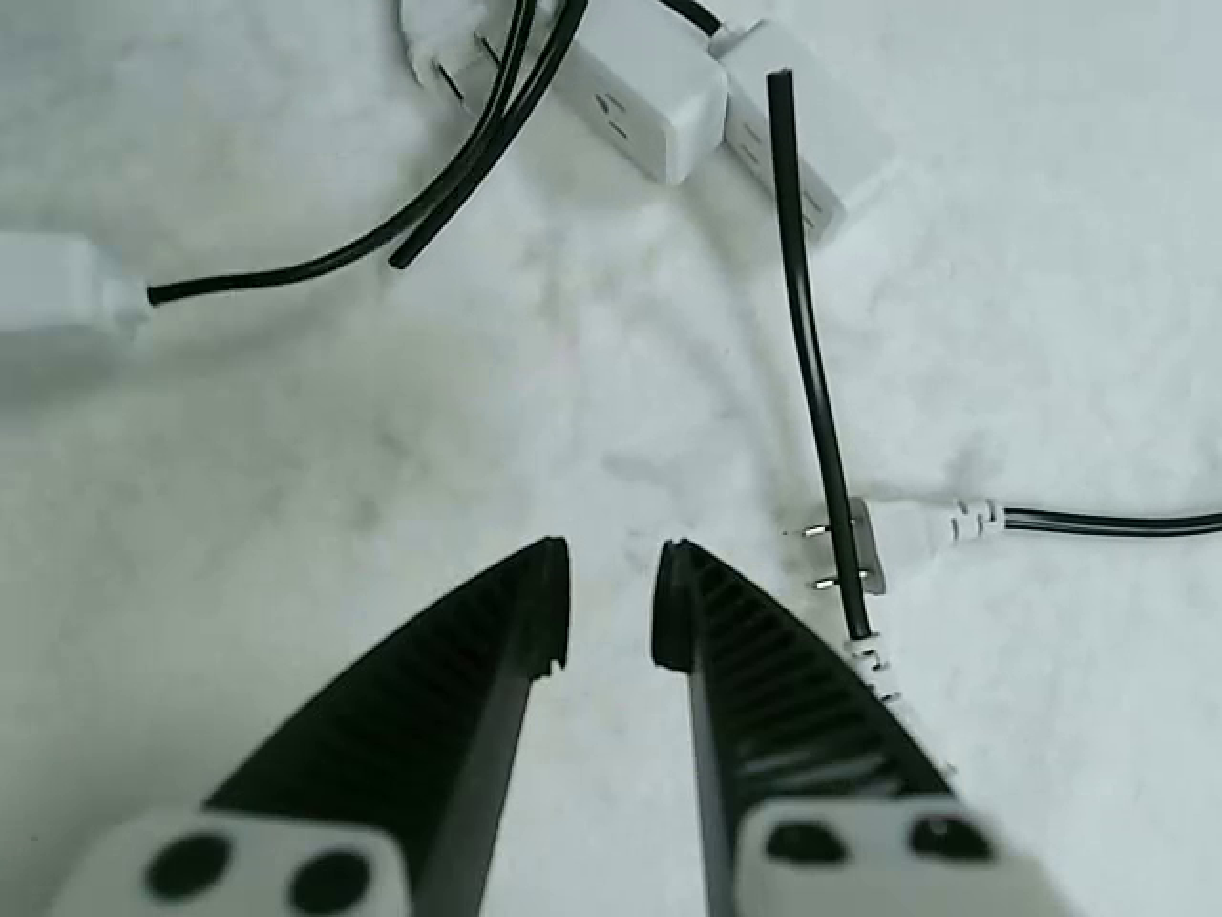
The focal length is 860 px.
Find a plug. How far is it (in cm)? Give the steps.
Location: (62, 285)
Opposite edges: (76, 235), (76, 329)
Size in the image = 329 - 235 = 94 px
Physical size ≈ 1.6 cm
Depth = focal length · physical size / size in the image = 860 · 1.6 / 94 = 14.6 cm
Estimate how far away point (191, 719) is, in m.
0.202
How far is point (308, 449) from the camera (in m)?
0.212
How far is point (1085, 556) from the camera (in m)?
0.216
